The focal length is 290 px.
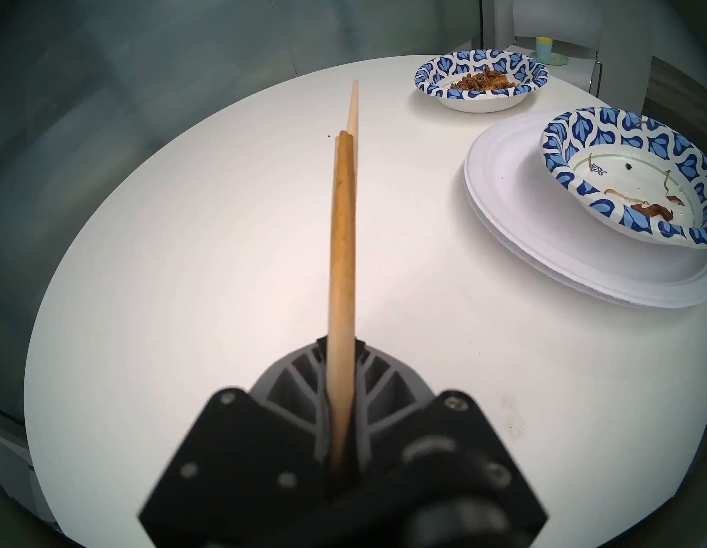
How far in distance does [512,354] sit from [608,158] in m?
0.235

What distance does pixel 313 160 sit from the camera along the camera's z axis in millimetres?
373

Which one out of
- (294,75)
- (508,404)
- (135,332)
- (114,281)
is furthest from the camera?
(294,75)

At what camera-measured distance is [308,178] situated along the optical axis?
35.1 cm

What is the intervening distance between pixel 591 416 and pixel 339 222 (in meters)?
0.186

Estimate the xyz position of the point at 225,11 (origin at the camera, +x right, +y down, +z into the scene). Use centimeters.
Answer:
(-31.5, -65.3, 57.2)

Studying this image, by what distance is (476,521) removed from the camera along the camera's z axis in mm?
44

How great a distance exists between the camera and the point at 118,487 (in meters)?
0.174

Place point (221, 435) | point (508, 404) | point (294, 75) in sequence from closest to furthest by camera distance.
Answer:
point (221, 435), point (508, 404), point (294, 75)

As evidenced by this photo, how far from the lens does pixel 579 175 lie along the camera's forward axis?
23.9cm

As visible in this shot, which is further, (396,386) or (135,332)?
(135,332)

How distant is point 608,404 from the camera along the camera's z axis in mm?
147

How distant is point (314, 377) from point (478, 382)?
127 mm

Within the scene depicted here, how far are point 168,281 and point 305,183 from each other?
7.71 inches

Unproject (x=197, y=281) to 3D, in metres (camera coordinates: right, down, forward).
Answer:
(-0.162, 0.008, 0.287)

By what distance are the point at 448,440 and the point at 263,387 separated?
5.4 centimetres

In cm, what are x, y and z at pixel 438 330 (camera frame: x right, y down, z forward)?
(6.1, 4.0, 20.3)

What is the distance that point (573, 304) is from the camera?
0.190 metres

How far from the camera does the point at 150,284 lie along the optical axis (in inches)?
11.91

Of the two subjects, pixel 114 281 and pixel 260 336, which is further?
pixel 114 281

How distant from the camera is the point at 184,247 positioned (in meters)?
0.327

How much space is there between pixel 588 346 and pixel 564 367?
2.4cm

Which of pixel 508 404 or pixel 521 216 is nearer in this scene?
pixel 508 404
